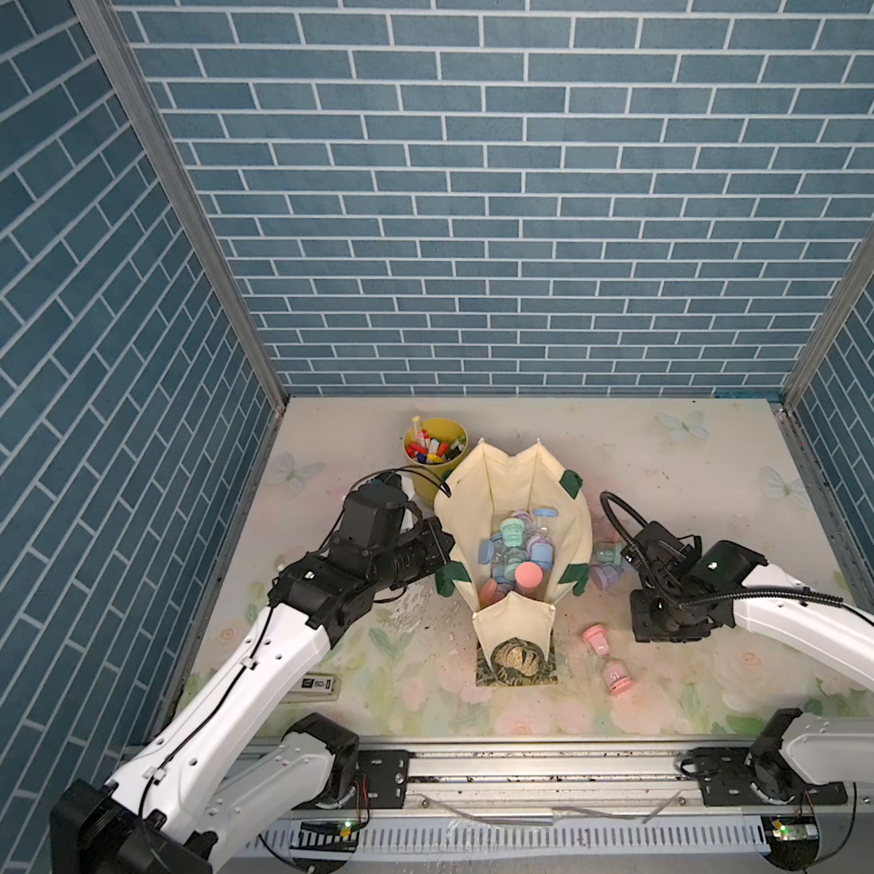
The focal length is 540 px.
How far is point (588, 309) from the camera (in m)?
1.088
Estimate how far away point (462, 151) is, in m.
0.854
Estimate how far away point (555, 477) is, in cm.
86.0
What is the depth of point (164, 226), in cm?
87.7
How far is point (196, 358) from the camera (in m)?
0.954
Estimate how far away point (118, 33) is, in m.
0.730
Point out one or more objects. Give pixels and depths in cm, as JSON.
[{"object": "green hourglass", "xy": [512, 528], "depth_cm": 92.8}]
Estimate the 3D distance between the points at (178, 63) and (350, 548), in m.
0.747
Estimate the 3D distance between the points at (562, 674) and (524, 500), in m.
0.300
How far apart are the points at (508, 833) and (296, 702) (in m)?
0.361
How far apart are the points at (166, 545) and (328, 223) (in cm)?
60.7
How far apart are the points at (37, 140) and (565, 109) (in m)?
0.682
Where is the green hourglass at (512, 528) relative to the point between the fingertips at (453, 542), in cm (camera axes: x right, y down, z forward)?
8.5, 0.2, 14.8
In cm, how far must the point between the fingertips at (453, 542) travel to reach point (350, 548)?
22.5
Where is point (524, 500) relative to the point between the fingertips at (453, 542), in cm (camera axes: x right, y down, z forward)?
10.6, -4.0, 20.6
